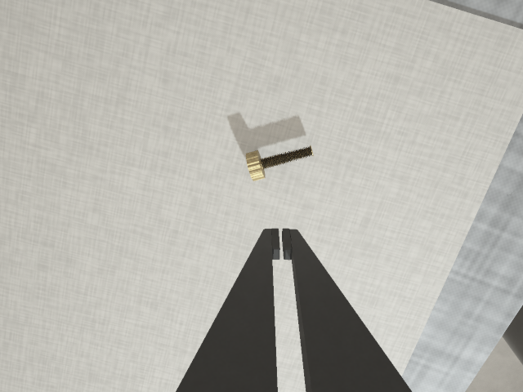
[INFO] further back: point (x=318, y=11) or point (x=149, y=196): point (x=149, y=196)
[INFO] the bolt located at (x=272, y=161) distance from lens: 23.2 cm
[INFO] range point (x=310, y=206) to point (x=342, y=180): 2.2 cm
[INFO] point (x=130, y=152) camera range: 24.3 cm
